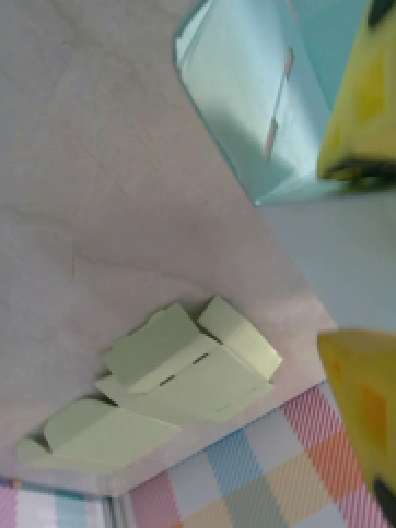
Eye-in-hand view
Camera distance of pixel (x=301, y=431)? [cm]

~66.6 centimeters

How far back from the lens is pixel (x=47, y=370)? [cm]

~34.0 centimeters

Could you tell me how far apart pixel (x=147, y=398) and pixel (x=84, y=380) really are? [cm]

~7.5 centimeters

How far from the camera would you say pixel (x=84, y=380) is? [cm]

~37.3 centimeters

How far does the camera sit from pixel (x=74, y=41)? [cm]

~17.9 centimeters

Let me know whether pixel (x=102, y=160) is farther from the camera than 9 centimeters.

Yep

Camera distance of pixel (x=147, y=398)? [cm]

~40.2 centimeters

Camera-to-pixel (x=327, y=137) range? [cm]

~8.2 centimeters

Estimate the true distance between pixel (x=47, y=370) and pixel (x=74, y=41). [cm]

~28.2 centimeters

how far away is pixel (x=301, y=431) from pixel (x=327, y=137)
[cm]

~70.3 centimeters

